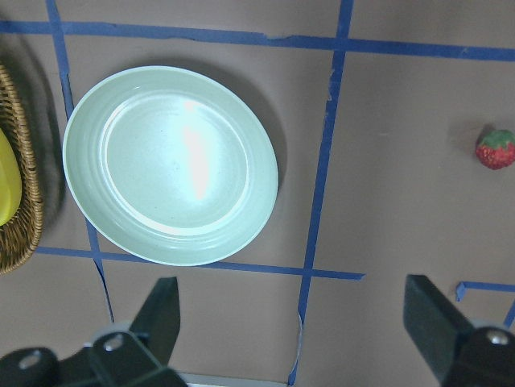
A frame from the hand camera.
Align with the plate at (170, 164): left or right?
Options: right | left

left

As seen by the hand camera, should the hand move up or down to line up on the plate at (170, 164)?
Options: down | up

up

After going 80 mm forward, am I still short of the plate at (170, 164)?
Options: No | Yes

Yes

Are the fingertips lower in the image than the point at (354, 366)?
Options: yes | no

no

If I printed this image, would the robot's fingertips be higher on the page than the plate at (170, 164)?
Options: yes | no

no

